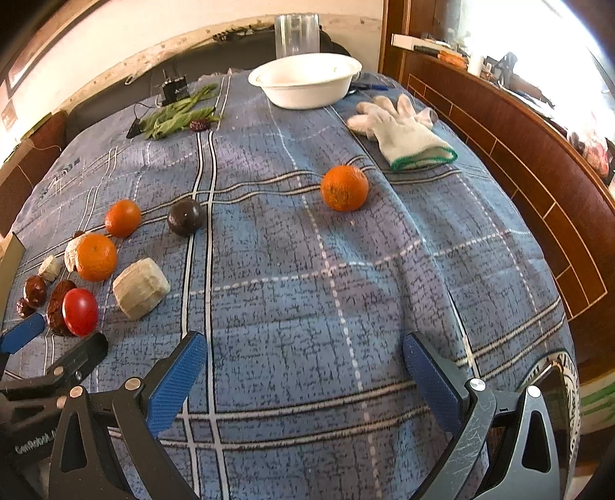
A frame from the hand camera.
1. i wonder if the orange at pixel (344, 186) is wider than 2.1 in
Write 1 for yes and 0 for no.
0
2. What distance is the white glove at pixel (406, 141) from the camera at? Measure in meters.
0.174
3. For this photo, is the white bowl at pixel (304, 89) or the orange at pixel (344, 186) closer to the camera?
orange
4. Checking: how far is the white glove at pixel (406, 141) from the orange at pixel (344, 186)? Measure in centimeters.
10.0
